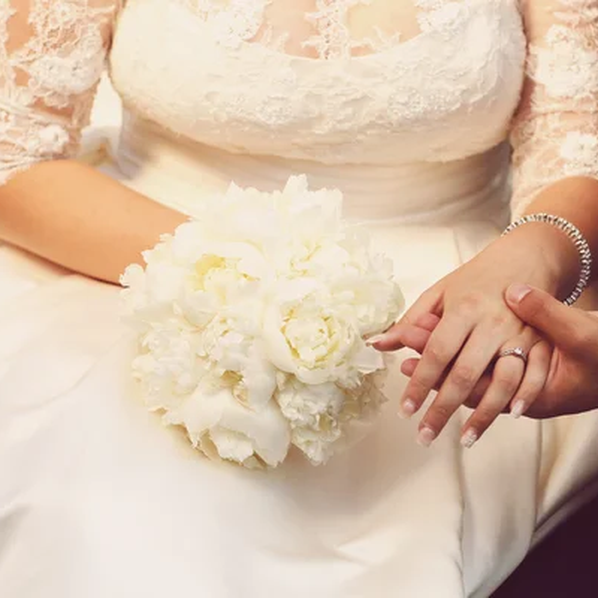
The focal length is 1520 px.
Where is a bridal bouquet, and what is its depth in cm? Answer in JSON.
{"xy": [262, 326], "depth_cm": 96.7}
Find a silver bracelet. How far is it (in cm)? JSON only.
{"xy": [574, 241], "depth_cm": 116.2}
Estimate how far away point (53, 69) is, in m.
1.182
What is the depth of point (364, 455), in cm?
110.6
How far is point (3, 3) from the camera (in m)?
1.168
